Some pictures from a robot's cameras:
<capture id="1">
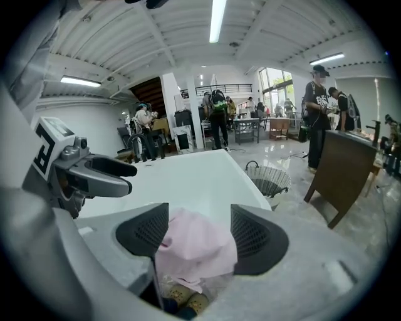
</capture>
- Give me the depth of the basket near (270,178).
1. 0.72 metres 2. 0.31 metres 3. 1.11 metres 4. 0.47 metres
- 1
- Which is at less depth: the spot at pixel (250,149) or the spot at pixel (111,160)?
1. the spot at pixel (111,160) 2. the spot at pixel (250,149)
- 1
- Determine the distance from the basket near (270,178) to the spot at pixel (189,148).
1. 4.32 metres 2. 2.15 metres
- 2
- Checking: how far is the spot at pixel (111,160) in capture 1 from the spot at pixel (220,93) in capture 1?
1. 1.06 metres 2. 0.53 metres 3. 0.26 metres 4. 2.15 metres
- 4
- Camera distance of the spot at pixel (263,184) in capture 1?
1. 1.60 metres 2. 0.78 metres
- 2
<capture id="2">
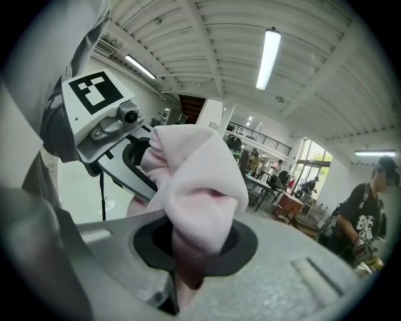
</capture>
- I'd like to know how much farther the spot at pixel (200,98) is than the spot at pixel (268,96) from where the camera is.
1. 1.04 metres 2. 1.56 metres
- 2
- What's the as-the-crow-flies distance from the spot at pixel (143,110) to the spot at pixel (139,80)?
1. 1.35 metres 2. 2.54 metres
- 1
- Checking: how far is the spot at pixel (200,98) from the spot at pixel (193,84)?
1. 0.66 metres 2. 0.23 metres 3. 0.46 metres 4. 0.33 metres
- 1
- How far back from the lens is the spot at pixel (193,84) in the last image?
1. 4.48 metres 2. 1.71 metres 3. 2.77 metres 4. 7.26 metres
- 3
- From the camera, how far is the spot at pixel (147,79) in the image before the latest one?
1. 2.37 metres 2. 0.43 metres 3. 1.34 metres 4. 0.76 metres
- 1
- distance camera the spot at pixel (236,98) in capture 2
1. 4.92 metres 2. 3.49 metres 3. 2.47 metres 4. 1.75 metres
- 3
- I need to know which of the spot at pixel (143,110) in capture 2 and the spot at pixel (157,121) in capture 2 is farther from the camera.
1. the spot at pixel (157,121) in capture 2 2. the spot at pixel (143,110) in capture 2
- 1
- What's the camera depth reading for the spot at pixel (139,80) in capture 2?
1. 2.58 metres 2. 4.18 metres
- 1
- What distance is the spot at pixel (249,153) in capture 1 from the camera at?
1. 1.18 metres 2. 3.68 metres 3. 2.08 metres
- 3
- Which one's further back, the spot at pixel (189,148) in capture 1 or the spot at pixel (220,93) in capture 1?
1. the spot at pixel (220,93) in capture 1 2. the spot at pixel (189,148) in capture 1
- 2
